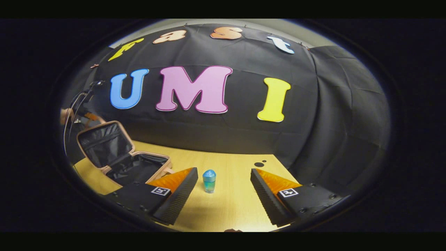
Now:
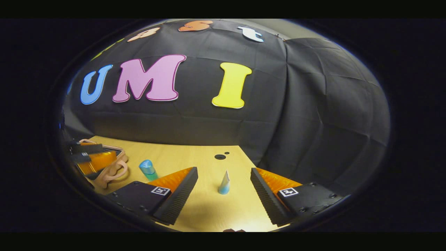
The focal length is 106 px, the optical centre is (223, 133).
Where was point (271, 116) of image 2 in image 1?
[303, 129]
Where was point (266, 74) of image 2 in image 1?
[301, 88]
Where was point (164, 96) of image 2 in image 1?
[214, 109]
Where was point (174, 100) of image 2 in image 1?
[223, 113]
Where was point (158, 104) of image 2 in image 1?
[207, 115]
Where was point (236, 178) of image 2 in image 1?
hidden
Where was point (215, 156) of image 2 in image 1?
[255, 164]
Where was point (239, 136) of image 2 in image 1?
[275, 146]
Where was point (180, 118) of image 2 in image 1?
[227, 129]
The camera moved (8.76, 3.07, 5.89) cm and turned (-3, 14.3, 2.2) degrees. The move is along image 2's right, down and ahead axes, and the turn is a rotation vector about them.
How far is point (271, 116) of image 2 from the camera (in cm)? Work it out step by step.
In image 1: (303, 129)
Lens distortion: too large to triangulate
Depth ≈ 57.2 cm
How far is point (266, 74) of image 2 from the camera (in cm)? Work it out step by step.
In image 1: (301, 88)
Lens distortion: too large to triangulate
Depth ≈ 42.4 cm
